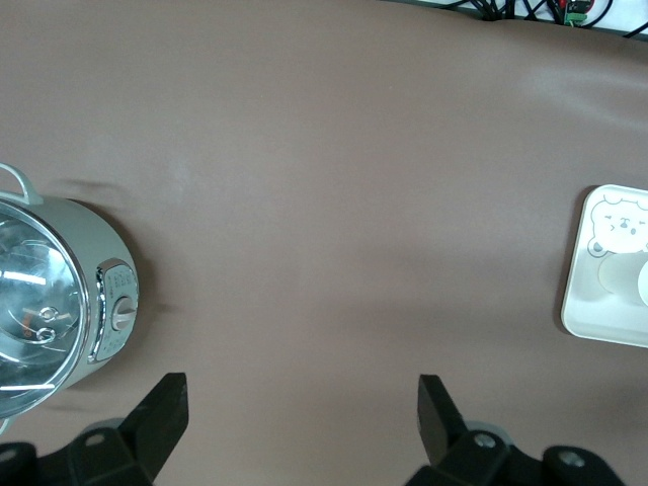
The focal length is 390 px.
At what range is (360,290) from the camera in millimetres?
556

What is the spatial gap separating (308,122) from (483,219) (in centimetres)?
28.1

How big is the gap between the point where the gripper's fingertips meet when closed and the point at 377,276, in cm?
40.0

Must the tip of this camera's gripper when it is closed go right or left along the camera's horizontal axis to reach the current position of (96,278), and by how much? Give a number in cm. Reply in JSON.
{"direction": "left", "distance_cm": 24.3}

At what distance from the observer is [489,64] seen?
21.33 inches

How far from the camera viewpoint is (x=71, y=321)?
1.562 feet

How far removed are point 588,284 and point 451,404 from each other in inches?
21.72

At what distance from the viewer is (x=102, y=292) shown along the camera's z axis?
0.432 metres

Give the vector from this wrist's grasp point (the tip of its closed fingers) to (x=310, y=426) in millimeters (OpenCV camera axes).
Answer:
(-14, 197, 401)

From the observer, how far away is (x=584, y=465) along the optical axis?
3.62 inches

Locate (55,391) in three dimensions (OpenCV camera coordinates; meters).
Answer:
(-0.294, 0.156, 0.420)

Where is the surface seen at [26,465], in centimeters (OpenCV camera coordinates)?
(-7.4, 5.4, 9.7)

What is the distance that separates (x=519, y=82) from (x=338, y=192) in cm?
29.7

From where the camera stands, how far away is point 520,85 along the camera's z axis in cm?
54.5

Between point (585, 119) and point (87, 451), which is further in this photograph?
point (585, 119)

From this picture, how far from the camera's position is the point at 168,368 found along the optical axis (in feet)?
1.817

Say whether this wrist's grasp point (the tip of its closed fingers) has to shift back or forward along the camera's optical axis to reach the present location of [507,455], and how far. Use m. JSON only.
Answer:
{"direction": "back", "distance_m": 0.065}

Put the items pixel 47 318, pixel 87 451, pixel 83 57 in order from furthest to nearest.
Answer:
pixel 83 57 → pixel 47 318 → pixel 87 451

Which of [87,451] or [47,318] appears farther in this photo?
[47,318]

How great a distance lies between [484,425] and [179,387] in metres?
0.558

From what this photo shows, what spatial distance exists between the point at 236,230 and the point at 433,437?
1.495 ft

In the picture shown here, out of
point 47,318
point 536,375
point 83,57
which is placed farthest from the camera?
point 536,375

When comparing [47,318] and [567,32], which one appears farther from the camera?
[567,32]

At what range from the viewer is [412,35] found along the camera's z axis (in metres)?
0.536

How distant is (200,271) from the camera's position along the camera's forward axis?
0.547 meters

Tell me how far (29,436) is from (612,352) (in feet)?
2.790

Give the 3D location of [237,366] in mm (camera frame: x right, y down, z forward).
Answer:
(-128, 169, 556)
